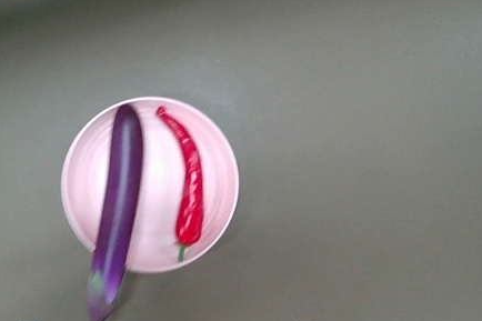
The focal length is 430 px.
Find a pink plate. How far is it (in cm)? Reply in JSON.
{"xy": [154, 247], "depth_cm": 50.4}
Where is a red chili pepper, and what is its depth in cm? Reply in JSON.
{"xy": [189, 224], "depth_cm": 50.2}
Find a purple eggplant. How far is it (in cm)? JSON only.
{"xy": [108, 271], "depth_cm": 45.6}
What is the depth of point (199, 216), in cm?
50.5
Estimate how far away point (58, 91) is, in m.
0.502
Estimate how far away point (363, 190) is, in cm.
53.1
